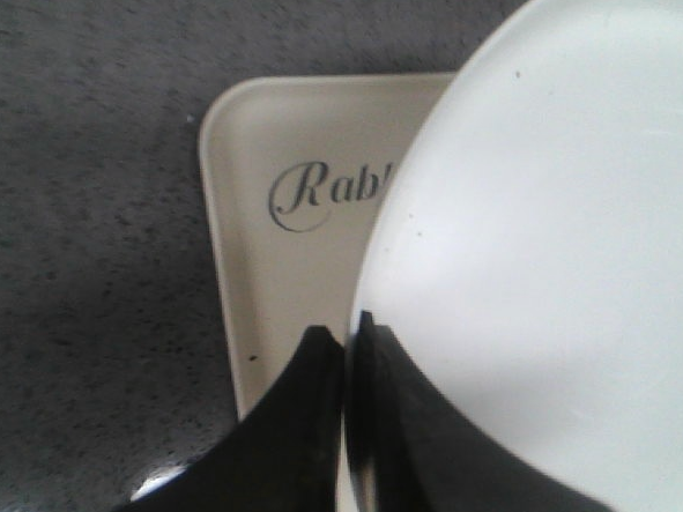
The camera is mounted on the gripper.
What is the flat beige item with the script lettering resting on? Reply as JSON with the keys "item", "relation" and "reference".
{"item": "beige rounded-corner tray or board", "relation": "on", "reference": "dark speckled surface"}
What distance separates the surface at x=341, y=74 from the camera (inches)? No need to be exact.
11
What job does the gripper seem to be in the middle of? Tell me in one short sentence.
It seems to be handling a round white dish by its rim, either picking it up or putting it down.
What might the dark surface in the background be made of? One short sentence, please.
It looks like speckled stone, such as granite, or something made to resemble it.
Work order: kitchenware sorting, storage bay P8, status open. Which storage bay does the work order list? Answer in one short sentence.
The work order lists storage bay P8.
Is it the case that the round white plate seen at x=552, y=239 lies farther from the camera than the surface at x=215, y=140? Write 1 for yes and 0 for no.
0
